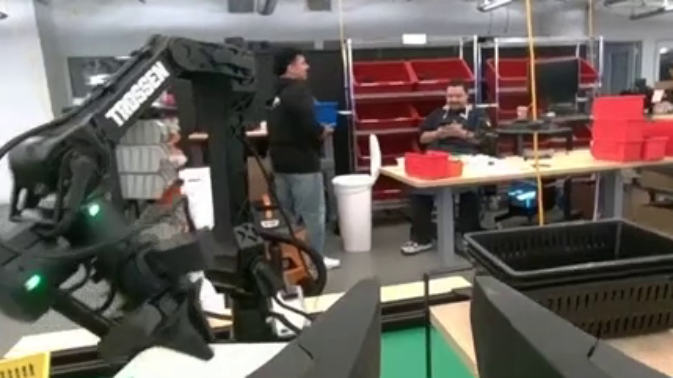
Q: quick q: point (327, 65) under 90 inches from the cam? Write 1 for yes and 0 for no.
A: 0
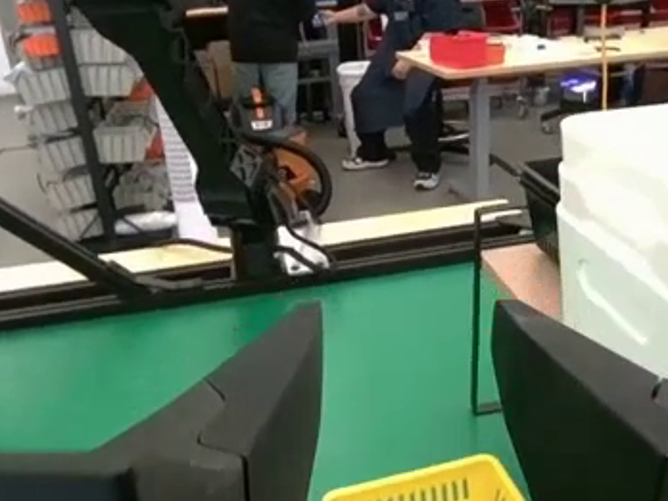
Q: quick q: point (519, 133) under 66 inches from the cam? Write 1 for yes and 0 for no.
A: 0
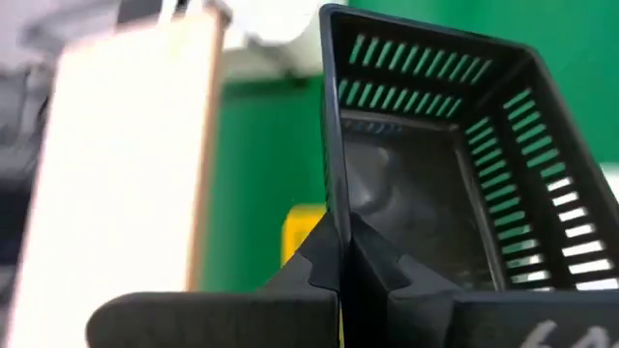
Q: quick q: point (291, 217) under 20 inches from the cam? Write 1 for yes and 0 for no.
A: 1
